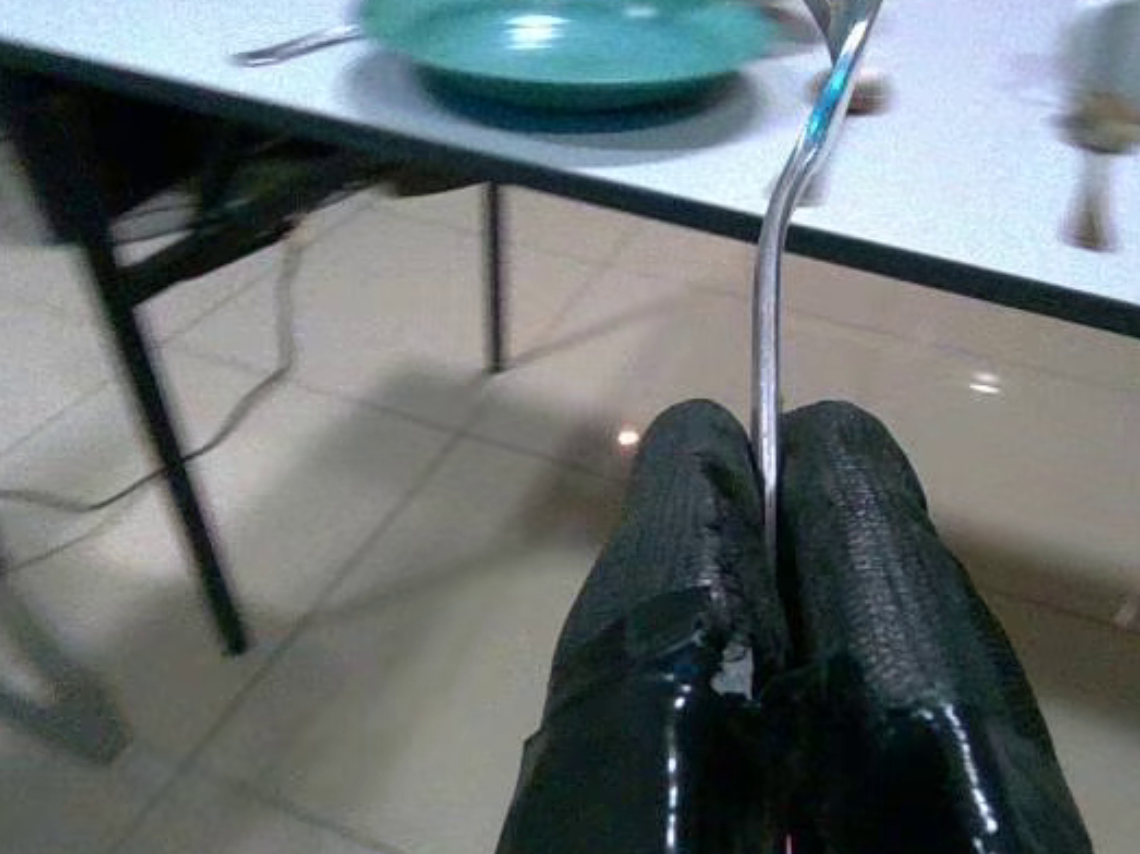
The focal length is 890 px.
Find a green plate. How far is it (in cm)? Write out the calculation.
Location: (528, 35)
Edge pixels: (363, 23), (763, 51)
Apparent size = √((763 - 363)² + (51 - 23)²) = 401 px
True size ≈ 21.7 cm
Depth = focal length × true size / apparent size = 890 × 21.7 / 401 = 48.2 cm
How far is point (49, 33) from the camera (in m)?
0.498
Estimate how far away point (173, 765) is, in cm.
86.8
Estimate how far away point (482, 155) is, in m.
0.403
